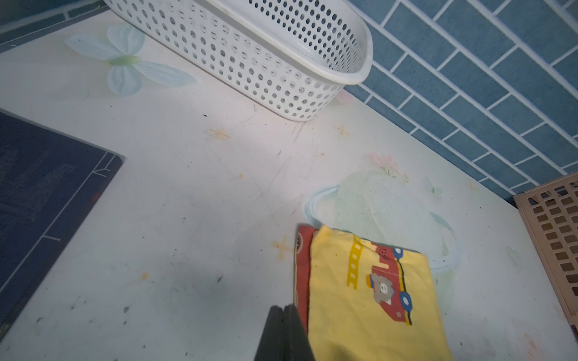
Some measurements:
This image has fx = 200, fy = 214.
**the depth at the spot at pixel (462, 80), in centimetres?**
35.8 centimetres

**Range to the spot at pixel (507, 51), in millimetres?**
317 millimetres

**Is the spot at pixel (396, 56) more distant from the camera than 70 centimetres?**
nope

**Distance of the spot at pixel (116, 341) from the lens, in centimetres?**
12.4 centimetres

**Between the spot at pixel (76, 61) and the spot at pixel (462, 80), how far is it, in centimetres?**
54.9 centimetres

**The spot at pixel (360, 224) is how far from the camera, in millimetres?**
248 millimetres

